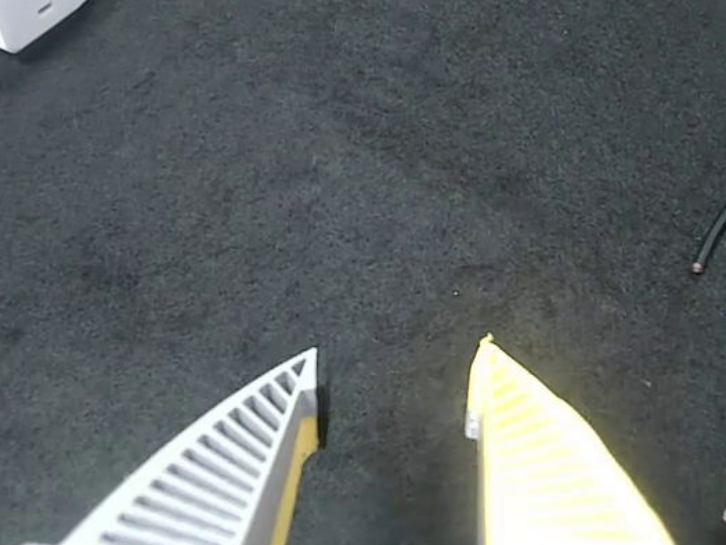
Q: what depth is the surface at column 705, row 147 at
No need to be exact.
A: ~218 millimeters
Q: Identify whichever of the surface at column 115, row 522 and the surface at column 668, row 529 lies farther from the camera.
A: The surface at column 668, row 529
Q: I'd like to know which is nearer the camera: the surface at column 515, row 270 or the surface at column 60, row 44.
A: The surface at column 515, row 270
